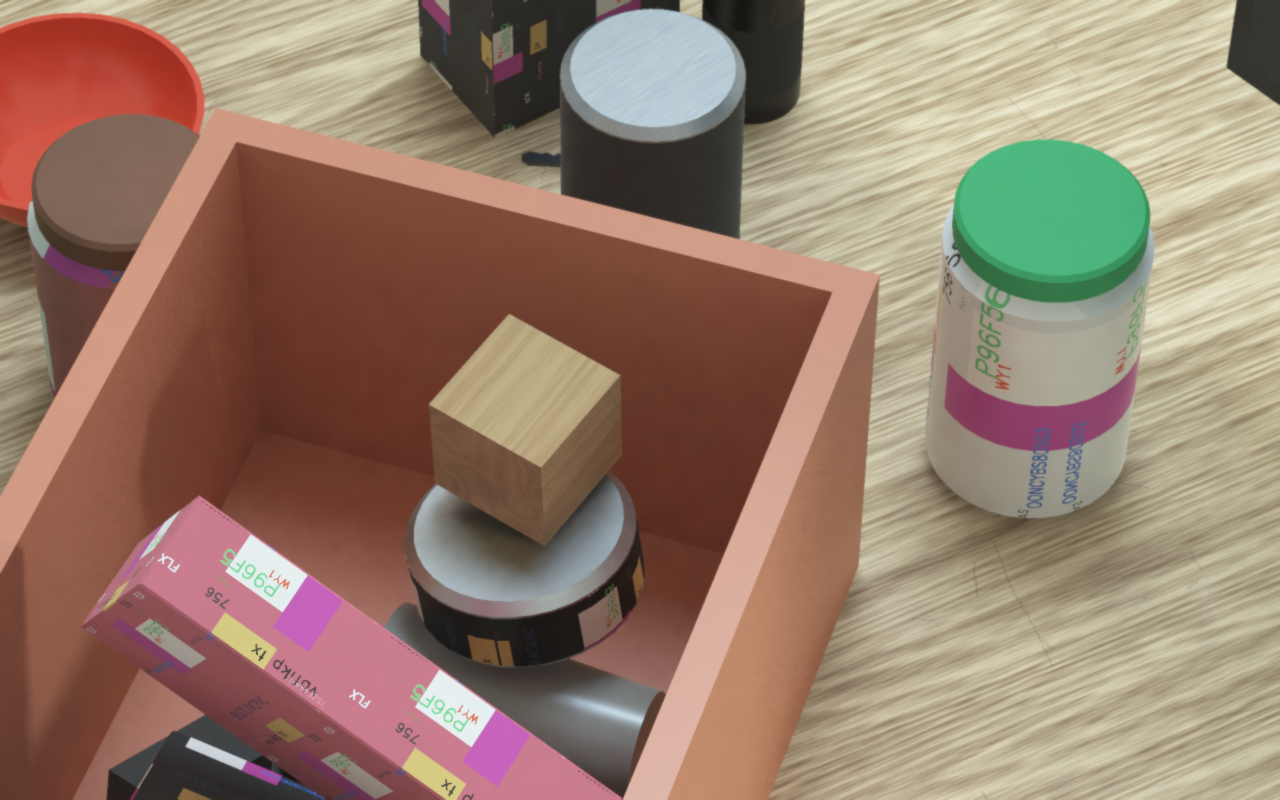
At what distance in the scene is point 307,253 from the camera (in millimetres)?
1703

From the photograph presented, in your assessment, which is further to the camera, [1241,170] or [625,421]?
[1241,170]

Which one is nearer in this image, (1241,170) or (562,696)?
(562,696)

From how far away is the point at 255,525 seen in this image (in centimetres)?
176.4

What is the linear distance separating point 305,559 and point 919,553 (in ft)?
0.791

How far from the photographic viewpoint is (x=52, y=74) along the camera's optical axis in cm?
190.5

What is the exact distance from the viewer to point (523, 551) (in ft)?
5.290

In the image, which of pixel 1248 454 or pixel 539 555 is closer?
pixel 539 555

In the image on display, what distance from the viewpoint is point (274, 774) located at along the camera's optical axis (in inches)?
62.16

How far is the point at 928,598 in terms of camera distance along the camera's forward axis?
68.76 inches

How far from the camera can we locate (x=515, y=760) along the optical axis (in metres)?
1.462

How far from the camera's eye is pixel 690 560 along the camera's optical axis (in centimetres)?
175.4

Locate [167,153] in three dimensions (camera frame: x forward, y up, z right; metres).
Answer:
(1.737, 0.096, -0.183)

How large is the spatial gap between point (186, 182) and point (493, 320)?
130 mm

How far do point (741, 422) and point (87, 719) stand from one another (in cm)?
27.0

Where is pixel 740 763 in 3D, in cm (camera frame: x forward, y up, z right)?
(160.1, -13.0, 3.6)

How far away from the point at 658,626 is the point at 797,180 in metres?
0.248
